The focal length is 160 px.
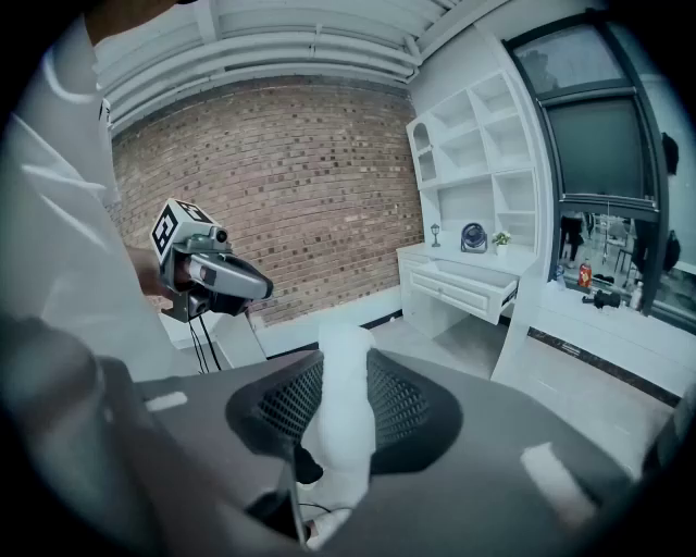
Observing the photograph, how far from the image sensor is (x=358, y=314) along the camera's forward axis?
1.586 meters

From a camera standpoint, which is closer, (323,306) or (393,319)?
(323,306)

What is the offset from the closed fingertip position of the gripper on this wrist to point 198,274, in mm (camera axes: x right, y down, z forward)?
(-174, -53, 50)

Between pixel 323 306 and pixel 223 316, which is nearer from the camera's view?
pixel 223 316

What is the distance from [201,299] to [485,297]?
2.789 feet

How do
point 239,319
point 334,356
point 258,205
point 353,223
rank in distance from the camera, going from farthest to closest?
point 353,223
point 258,205
point 239,319
point 334,356

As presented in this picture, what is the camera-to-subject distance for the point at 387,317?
1.688 m

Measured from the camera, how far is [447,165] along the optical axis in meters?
1.101

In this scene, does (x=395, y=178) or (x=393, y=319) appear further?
(x=393, y=319)

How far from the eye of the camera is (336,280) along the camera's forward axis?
4.784 feet

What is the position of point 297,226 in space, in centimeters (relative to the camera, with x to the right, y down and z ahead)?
(-41.1, -37.7, 124.0)

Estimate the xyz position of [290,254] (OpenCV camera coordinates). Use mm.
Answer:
(-469, -164, 1270)

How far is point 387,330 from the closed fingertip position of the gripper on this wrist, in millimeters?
1563

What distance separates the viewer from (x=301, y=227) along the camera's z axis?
125.2 cm

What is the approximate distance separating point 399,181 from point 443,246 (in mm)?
771

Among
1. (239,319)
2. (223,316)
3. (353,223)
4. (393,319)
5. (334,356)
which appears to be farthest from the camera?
(393,319)

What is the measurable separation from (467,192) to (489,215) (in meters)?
0.301

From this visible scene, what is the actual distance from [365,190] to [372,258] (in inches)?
24.38

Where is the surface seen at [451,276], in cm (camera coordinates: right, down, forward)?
(49.4, 1.2, 71.9)

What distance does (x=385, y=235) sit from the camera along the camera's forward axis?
1530 mm

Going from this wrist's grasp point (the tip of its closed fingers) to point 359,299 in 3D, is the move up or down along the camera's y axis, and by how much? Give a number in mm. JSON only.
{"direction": "down", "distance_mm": 190}

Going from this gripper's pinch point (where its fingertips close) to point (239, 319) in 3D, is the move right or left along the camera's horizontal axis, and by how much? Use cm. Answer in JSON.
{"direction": "left", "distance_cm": 70.2}

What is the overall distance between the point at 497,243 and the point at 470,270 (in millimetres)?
232

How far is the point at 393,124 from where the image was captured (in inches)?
50.49

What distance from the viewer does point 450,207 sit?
1417mm

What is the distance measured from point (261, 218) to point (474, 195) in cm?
178.2

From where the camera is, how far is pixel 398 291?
167.1cm
